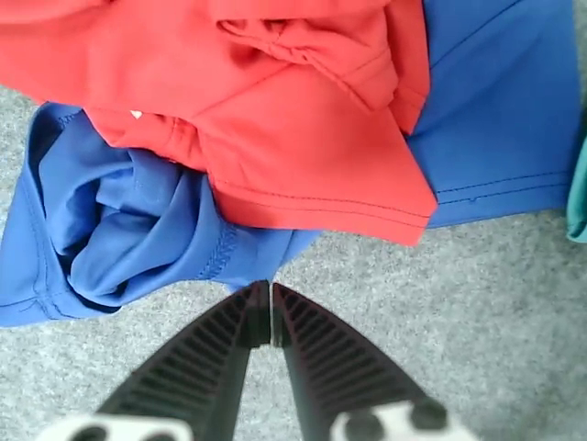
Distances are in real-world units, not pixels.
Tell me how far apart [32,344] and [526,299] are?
0.281 m

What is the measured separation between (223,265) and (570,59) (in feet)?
0.577

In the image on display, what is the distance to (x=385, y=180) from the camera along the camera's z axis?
18.5cm

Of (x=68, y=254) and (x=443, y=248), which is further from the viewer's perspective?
(x=443, y=248)

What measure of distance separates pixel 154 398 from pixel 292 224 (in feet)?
0.356

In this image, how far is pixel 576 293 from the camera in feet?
0.711

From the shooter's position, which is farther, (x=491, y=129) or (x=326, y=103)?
(x=491, y=129)

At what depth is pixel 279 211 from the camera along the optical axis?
175mm

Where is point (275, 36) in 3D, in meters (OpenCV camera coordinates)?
(-0.006, -0.065, 0.146)

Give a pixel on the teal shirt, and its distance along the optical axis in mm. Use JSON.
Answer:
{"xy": [578, 193], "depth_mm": 196}

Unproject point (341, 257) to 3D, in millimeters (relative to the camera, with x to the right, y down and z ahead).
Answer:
(27, 19, 220)

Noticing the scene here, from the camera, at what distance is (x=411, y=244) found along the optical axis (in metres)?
0.208

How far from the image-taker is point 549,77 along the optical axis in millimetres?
186

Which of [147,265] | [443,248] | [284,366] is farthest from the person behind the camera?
[284,366]

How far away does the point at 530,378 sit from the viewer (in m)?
0.230

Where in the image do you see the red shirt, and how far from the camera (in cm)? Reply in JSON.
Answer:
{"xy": [276, 120], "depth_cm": 15.9}

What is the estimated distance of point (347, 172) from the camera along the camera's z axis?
0.177m

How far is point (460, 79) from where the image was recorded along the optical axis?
183mm

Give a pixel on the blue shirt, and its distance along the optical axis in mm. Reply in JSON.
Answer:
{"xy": [120, 231], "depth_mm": 150}

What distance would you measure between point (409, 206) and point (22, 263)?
185 millimetres
